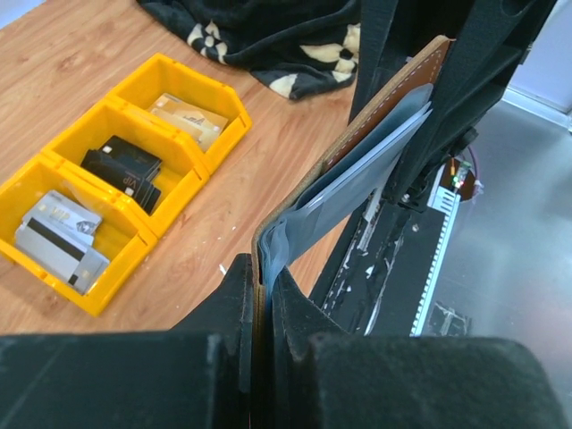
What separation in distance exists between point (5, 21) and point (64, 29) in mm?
105

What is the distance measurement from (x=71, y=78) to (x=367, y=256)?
569mm

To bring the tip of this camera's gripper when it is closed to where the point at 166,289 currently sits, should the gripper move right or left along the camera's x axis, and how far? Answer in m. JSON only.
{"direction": "left", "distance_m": 0.146}

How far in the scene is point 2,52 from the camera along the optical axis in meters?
0.639

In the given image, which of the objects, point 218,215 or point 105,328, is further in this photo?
point 218,215

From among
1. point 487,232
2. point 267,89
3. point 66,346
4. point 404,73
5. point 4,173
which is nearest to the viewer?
point 66,346

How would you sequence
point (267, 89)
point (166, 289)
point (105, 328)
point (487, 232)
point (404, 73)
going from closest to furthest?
point (404, 73)
point (105, 328)
point (166, 289)
point (487, 232)
point (267, 89)

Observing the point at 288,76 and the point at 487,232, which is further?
the point at 288,76

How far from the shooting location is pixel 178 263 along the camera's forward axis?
19.98 inches

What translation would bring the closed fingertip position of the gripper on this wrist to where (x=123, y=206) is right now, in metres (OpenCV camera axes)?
(-0.186, -0.030, 0.301)

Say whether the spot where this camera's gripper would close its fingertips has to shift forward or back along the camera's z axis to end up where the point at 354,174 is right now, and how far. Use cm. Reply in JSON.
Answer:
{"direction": "back", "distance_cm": 2.6}

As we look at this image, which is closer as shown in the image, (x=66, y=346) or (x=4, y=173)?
(x=66, y=346)

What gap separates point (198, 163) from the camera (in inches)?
20.97

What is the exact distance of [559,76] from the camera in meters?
0.758

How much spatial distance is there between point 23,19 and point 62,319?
58.4cm

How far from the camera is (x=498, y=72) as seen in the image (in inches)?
6.79

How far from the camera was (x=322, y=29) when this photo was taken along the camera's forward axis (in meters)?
0.659

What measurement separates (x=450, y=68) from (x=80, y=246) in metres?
0.456

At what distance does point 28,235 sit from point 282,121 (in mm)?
417

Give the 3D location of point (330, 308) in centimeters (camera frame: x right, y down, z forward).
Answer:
(5.8, 12.5, 51.3)

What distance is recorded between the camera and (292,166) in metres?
0.619

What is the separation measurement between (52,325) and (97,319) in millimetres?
52

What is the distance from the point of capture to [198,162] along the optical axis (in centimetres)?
53.2

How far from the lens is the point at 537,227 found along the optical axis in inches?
25.19

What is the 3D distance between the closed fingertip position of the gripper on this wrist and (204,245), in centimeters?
39.3

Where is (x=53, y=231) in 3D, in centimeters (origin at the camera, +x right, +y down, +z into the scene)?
(-28.9, 2.2, 46.2)

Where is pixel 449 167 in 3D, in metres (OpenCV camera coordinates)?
(0.278, -0.080, 0.674)
